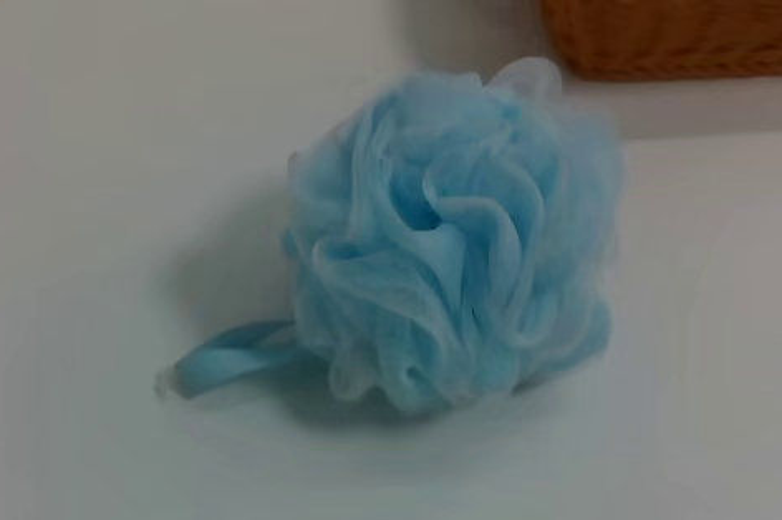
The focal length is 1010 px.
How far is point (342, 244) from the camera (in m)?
0.361
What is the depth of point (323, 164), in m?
0.372
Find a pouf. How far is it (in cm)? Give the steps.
Position in the image: (451, 240)
Edges: (387, 399), (413, 76)
Size in pixels = √((413 − 387)² + (399 − 76)²) = 324 px
Physical size ≈ 12.1 cm
Distance from the camera = focal length × physical size ÷ size in pixels = 1010 × 12.1 ÷ 324 = 37.7 cm
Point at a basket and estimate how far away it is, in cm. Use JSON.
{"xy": [691, 37], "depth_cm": 49.7}
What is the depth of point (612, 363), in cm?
43.9
